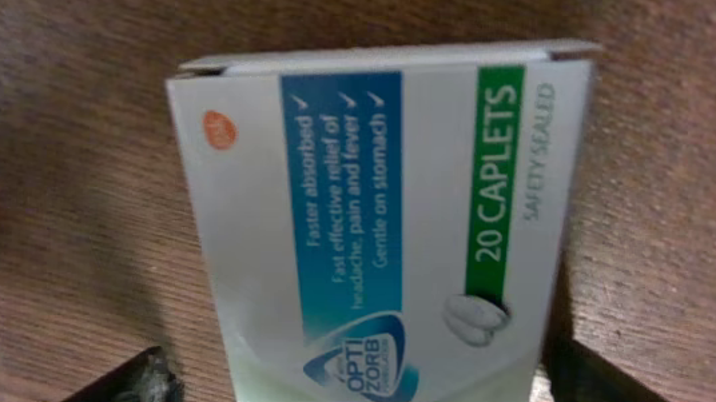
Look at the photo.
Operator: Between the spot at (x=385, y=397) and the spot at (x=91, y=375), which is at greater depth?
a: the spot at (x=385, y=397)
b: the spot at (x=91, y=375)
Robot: b
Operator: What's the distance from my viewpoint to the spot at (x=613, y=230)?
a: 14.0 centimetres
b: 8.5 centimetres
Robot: b
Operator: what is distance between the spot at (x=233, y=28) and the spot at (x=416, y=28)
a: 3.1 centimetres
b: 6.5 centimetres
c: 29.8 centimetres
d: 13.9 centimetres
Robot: a
